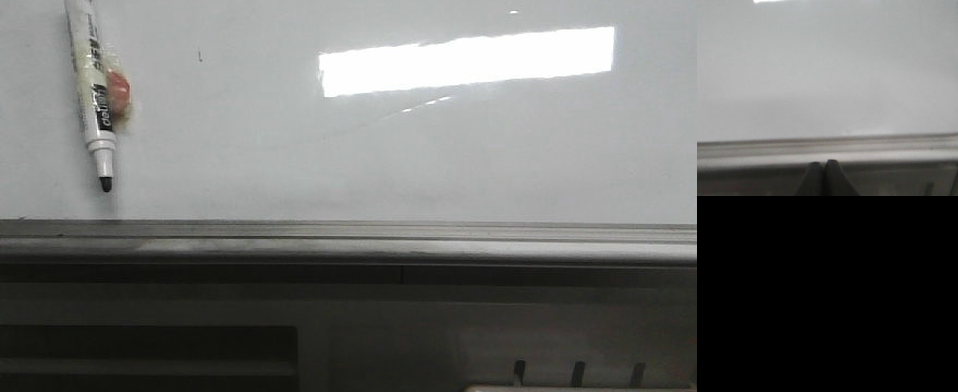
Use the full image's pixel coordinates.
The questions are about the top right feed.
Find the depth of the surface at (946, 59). roughly 20.3 cm
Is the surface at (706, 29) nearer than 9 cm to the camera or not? no
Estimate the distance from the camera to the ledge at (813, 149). roughly 19.3 cm
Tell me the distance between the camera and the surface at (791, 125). roughly 19.5 cm
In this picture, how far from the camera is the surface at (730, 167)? roughly 18.9 cm
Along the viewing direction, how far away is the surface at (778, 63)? roughly 20.0 cm
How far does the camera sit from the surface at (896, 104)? roughly 19.8 cm
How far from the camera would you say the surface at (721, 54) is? roughly 20.0 cm
